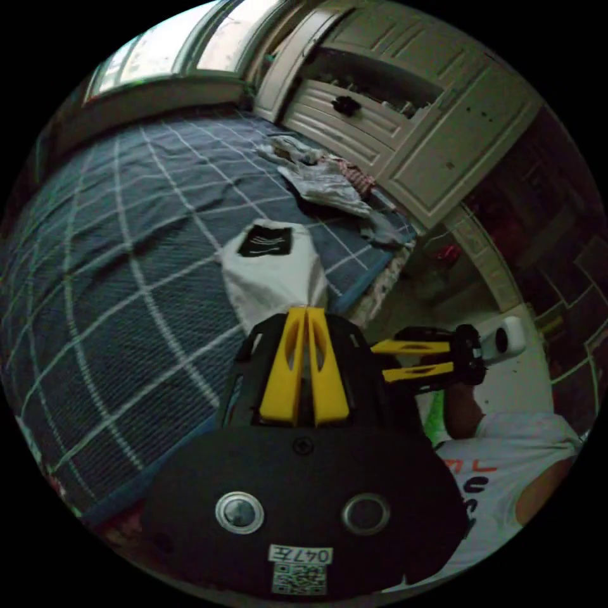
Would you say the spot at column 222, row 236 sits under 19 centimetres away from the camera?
no
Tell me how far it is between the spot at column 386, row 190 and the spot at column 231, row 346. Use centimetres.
Somewhere around 136.4 centimetres.
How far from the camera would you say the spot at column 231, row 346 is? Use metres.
0.314 metres from the camera.
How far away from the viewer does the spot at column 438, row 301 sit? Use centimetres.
170.3 centimetres, roughly.
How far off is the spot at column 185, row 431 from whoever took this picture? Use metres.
Somewhere near 0.209 metres.
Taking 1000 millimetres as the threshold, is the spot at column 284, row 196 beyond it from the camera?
no
